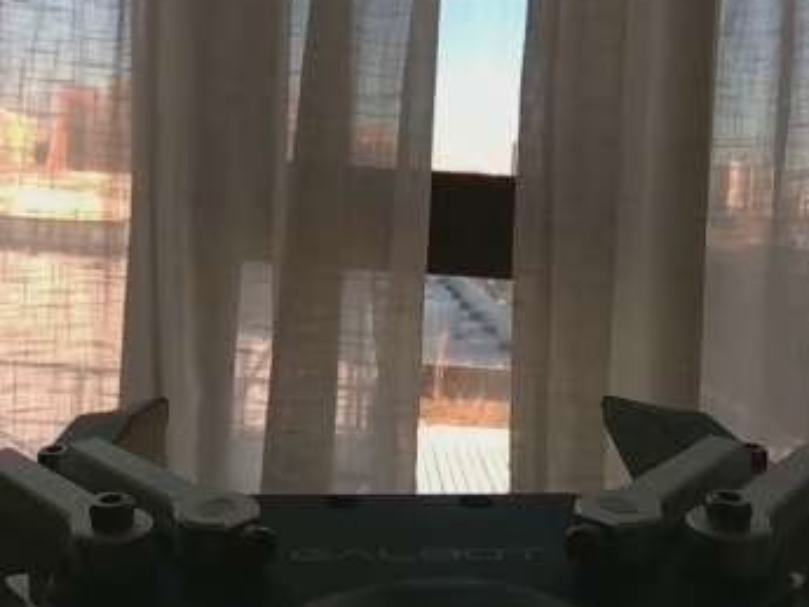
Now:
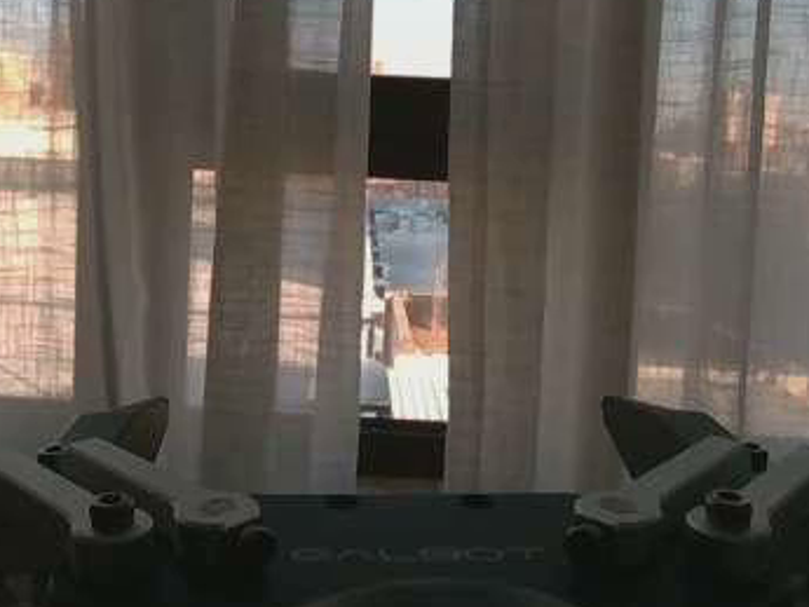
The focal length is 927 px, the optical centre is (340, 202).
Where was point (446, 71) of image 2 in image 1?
[510, 170]
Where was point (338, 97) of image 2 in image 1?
[401, 199]
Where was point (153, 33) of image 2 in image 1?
[220, 135]
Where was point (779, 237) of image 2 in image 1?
out of view
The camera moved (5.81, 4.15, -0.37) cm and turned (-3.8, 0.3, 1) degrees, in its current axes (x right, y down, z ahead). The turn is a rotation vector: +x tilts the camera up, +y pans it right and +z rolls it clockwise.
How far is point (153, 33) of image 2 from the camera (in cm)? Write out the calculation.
Same point in image 1: (220, 135)
Lens distortion: small
Corrected for the turn = (220, 135) rotated by (3.8, -0.3, -1) degrees = (213, 75)
Parallax in x = 213 - 153 = 60 px
Pixels from centre = 213 - 340 = -127 px
Depth = (focal length * move right - pixels from centre * move ahead) / parallax = (927 * 5.81 - (-127) * (-0.37)) / 60 = (5385.87 - 46.99) / 60 = 5338.88 / 60 = 89.0 cm
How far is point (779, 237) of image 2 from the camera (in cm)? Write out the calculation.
Same point in image 1: out of view, so can't triangulate
Estimated depth ~ 103.2 cm
